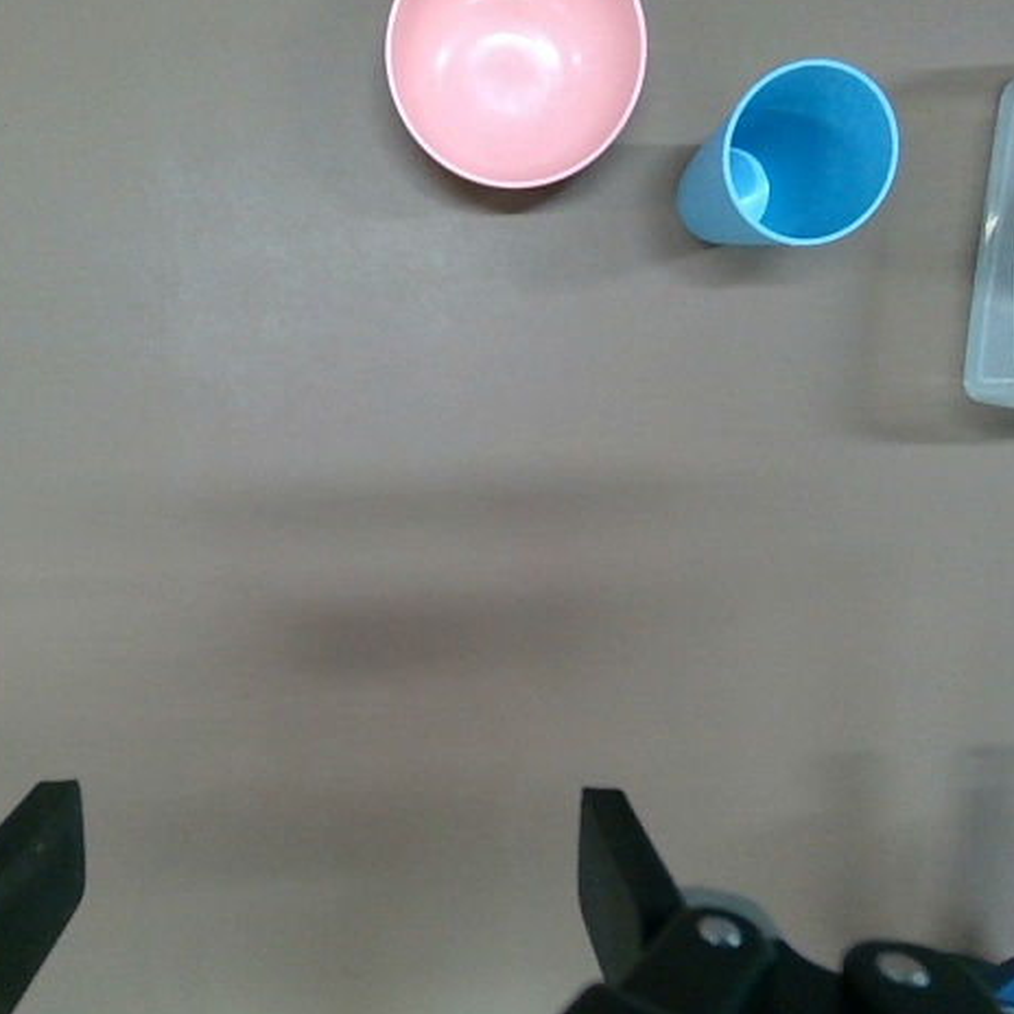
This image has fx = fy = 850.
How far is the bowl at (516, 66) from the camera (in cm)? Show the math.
Real size ≈ 13.1 cm
Opposite edges: (390, 78), (641, 78)
Apparent size = 641 − 390 = 251 px
Depth = focal length × real size / apparent size = 850 × 13.1 / 251 = 44.4 cm
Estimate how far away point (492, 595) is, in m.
0.534
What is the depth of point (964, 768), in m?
0.557
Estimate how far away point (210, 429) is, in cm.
51.5
